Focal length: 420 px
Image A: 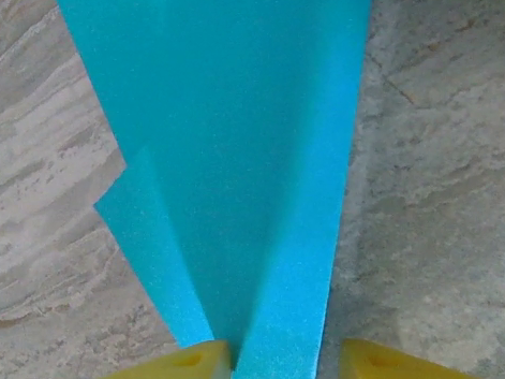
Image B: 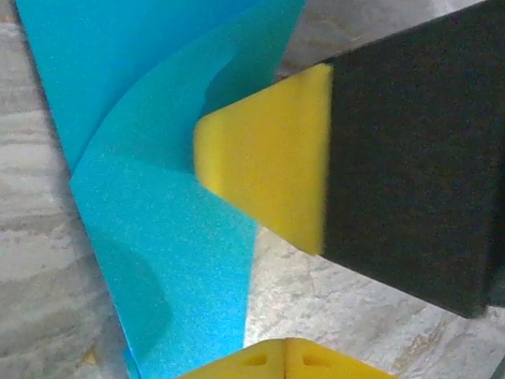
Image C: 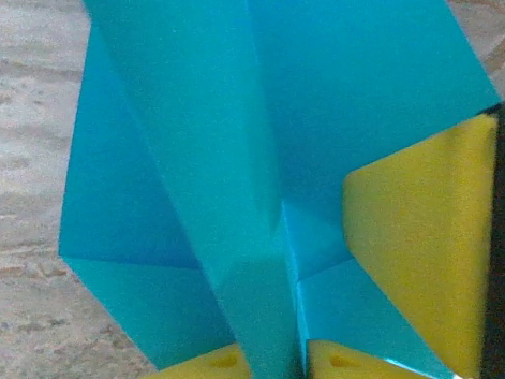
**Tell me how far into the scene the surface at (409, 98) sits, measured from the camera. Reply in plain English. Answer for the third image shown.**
Estimated at 9.8 cm.

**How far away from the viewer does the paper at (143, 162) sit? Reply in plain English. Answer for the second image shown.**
Close to 9.9 cm.

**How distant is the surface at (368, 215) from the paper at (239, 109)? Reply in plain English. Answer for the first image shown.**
Around 4.0 cm, point to point.

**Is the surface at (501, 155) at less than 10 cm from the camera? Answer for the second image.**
yes

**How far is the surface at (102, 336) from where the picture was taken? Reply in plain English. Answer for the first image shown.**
It's about 12.3 cm away.

